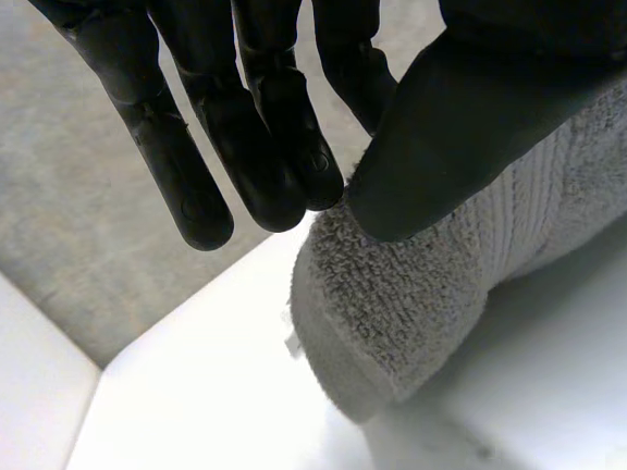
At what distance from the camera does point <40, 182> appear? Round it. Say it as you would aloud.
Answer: sixty-four centimetres
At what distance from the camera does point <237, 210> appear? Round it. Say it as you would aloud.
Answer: seventy-three centimetres
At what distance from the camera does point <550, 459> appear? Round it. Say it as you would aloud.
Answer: eighteen centimetres
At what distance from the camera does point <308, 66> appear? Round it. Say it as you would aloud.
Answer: seventy-three centimetres
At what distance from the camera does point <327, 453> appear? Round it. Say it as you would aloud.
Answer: twenty-six centimetres
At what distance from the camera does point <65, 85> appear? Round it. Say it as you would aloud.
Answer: sixty-three centimetres
